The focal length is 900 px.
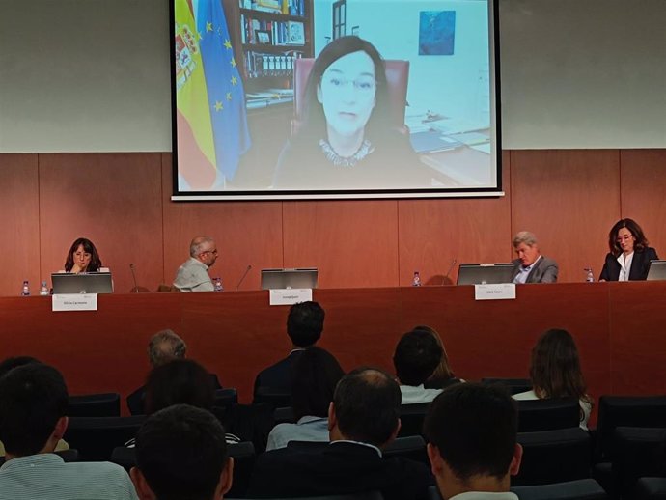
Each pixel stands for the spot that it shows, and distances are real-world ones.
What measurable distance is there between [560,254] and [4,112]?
213 inches

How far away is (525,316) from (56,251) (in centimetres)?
436

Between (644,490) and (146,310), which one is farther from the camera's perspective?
(146,310)

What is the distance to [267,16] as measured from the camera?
27.6 feet

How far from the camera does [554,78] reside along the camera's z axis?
8.91 metres

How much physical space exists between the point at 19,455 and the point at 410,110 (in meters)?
6.76

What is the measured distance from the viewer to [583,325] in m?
6.36

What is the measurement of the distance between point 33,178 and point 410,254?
3.58 meters

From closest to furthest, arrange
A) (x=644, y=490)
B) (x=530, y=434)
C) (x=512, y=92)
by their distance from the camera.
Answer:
(x=644, y=490), (x=530, y=434), (x=512, y=92)

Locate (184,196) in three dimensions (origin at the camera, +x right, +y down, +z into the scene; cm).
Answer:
(-137, -49, 834)

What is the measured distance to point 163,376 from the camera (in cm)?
295

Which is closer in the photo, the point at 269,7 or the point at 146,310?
the point at 146,310

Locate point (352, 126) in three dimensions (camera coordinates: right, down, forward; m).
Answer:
(0.19, -1.16, 8.50)

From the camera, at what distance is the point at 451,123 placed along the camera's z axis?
8.58m

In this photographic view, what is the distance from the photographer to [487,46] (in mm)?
8602

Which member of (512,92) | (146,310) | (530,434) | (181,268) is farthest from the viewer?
(512,92)

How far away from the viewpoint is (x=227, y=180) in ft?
27.4

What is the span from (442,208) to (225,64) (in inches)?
96.6

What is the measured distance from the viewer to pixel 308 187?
8453 millimetres

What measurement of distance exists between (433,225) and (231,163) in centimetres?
201

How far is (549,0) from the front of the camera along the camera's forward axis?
884cm

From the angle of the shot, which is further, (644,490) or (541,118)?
(541,118)

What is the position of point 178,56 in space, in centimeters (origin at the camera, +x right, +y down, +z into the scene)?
(-143, -178, 830)
